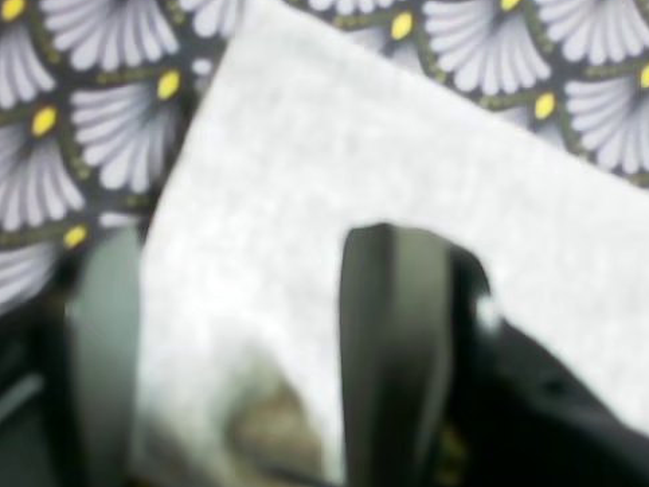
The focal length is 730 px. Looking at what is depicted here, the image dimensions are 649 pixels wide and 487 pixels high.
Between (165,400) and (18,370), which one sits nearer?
(18,370)

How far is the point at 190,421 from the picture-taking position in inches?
5.91

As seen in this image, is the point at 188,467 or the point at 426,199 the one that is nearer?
the point at 188,467

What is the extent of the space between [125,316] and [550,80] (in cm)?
12.5

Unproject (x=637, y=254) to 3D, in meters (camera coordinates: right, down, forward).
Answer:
(0.073, 0.003, 0.181)

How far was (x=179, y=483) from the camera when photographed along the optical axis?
146mm

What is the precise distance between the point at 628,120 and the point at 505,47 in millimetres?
34

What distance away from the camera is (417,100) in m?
0.18

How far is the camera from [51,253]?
0.15 meters

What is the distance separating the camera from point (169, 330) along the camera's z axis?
0.15 metres

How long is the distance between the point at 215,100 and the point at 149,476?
84 mm

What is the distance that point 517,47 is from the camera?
0.18 m

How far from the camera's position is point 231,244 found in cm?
16.2

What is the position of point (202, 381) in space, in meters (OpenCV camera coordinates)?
(-0.027, 0.030, 0.154)

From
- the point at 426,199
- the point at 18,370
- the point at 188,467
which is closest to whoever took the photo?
the point at 18,370

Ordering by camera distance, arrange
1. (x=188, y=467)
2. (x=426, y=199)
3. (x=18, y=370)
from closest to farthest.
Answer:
(x=18, y=370), (x=188, y=467), (x=426, y=199)

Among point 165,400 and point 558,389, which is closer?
point 558,389

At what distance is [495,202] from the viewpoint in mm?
176

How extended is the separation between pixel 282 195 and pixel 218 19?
4.3 cm

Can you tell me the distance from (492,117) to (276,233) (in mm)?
59

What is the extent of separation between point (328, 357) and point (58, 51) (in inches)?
3.53

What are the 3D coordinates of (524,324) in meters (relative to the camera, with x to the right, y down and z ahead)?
(0.045, 0.019, 0.172)

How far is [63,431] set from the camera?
0.09 m
